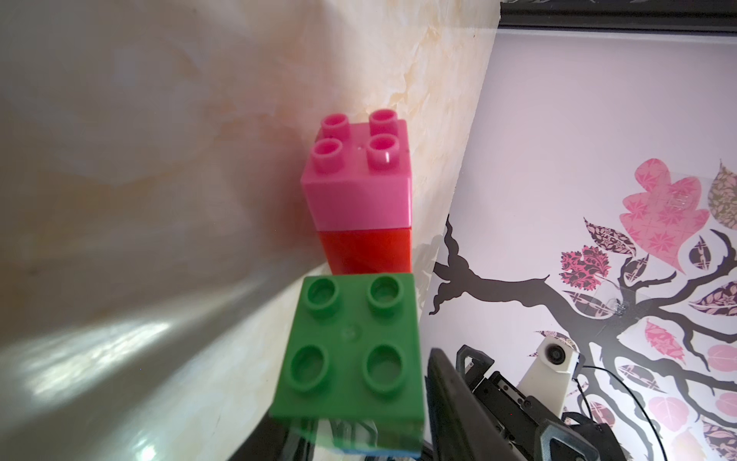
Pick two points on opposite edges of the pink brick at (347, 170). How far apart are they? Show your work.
True span ≈ 3.2 cm
Opposite edges: (303, 172), (410, 168)
Span in pixels = √((410 - 303)² + (172 - 168)²) = 107 px
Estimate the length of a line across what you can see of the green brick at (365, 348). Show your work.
True span ≈ 3.4 cm
Opposite edges: (289, 339), (420, 355)
Span in pixels = √((420 - 289)² + (355 - 339)²) = 132 px
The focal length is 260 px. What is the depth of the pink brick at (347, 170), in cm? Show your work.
Depth = focal length × true span / span in pixels = 260 × 3.2 / 107 = 7.8 cm
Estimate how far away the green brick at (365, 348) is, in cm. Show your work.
Depth = focal length × true span / span in pixels = 260 × 3.4 / 132 = 6.7 cm
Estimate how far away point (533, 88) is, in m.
0.508
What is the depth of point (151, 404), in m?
0.071
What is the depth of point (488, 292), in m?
0.605
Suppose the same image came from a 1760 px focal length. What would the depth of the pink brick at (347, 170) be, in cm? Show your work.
Depth = focal length × true span / span in pixels = 1760 × 3.2 / 107 = 52.6 cm
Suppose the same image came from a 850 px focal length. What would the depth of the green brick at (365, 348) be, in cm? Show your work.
Depth = focal length × true span / span in pixels = 850 × 3.4 / 132 = 21.9 cm
